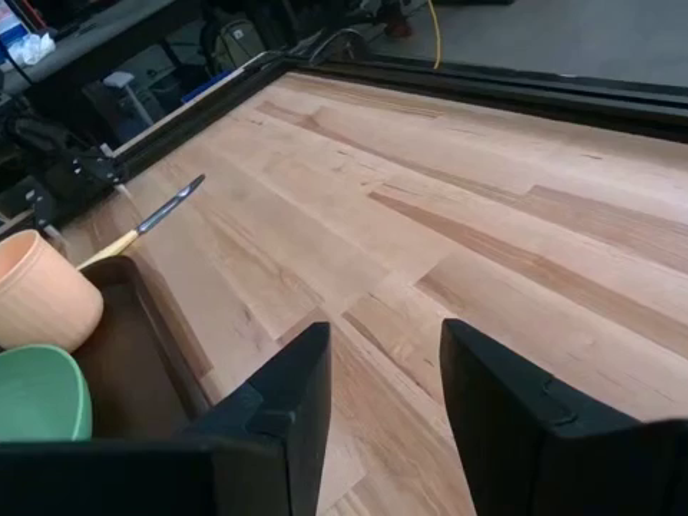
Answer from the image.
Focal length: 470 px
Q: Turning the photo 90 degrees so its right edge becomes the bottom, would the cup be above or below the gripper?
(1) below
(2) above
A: 2
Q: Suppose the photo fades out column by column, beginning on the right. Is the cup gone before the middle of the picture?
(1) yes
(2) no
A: 2
